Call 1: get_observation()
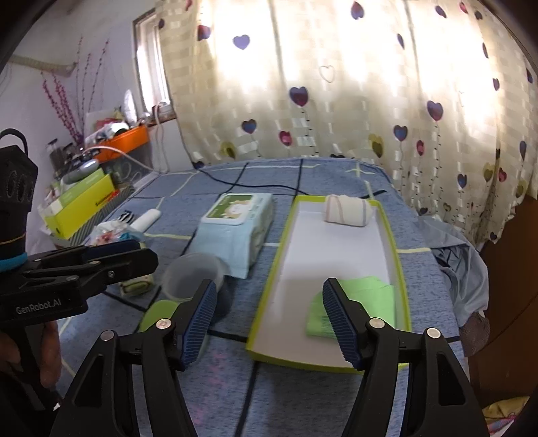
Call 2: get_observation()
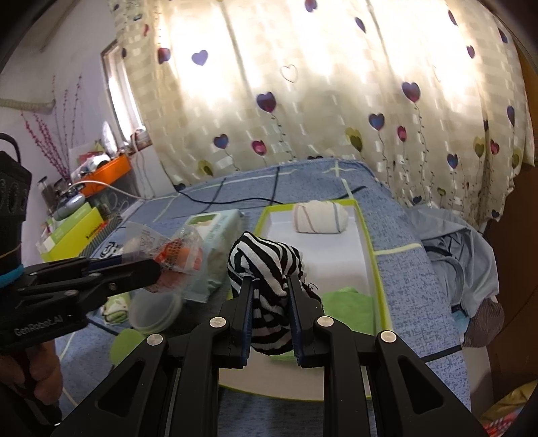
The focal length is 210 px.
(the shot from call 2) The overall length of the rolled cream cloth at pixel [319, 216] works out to 8.1 cm.
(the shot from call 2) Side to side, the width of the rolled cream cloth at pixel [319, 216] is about 4.8 cm.
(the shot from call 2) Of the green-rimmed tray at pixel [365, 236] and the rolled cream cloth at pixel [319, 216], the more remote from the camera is the rolled cream cloth.
